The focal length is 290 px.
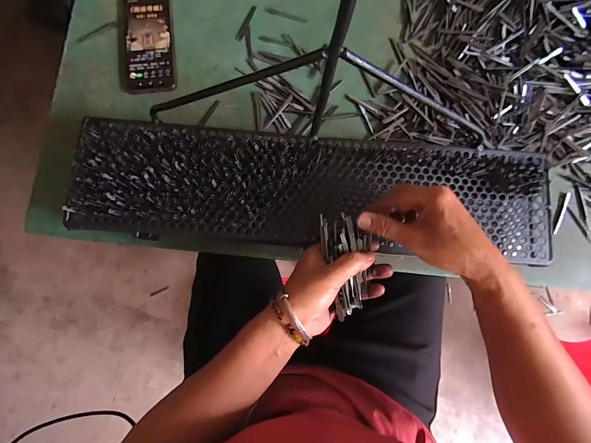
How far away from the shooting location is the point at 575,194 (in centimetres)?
44.3

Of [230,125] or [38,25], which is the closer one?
[230,125]

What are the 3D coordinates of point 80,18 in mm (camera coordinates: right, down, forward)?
(-339, -320, 453)

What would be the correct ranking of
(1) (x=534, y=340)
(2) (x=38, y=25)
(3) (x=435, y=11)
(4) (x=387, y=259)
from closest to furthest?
(1) (x=534, y=340)
(4) (x=387, y=259)
(3) (x=435, y=11)
(2) (x=38, y=25)

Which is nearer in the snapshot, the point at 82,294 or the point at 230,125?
the point at 230,125

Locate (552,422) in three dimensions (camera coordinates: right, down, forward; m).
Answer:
(0.225, 0.177, 0.259)

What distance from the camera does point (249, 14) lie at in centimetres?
47.2

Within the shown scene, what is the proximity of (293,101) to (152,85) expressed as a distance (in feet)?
0.725

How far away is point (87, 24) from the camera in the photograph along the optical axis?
1.487ft

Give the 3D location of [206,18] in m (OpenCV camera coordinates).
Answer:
(-0.145, -0.330, 0.468)

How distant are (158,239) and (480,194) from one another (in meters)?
0.440

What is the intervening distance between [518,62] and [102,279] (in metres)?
1.243

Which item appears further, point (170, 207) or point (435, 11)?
point (435, 11)

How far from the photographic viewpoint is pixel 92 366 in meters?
0.980

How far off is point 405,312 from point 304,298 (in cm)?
24.6

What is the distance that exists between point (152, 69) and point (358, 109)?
0.326 metres

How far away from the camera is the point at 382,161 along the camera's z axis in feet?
1.215

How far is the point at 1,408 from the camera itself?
0.957 m

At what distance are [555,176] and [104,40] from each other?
2.388 ft

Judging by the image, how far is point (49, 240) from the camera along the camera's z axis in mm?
1008

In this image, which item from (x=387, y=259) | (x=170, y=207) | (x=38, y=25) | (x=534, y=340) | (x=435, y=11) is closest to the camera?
(x=534, y=340)

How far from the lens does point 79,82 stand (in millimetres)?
436

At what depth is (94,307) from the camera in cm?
100.5
